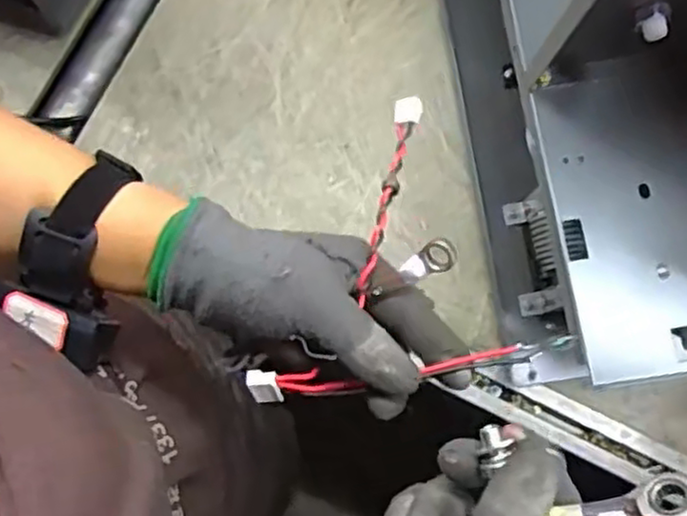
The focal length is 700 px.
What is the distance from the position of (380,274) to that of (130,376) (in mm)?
186

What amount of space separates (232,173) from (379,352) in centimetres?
32.5

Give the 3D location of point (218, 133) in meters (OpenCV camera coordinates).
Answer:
(-0.109, -0.109, 0.611)

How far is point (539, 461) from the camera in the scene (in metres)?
0.279

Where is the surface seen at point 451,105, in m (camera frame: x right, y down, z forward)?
(0.096, -0.135, 0.626)

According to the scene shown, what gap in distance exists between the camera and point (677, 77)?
1.464ft

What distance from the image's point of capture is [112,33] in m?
0.638

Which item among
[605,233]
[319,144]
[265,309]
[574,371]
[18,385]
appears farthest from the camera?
[319,144]

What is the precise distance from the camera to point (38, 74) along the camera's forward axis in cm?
63.3

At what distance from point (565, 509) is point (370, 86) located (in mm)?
416

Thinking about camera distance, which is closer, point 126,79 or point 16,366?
point 16,366

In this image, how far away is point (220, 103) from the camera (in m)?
0.617

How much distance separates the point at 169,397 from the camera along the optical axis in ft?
1.486

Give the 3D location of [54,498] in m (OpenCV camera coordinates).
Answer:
(-0.095, 0.079, 0.229)

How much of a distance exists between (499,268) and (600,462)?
177 millimetres

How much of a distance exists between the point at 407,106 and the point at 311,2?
30.4cm

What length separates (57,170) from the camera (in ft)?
1.129

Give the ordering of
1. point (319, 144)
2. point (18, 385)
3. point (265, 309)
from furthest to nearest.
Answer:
point (319, 144), point (265, 309), point (18, 385)

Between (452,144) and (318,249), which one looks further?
(452,144)

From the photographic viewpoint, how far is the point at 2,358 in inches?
9.57

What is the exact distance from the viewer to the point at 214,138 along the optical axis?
60.9 cm

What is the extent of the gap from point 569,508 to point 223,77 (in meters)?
0.464

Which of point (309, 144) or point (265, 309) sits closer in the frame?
point (265, 309)
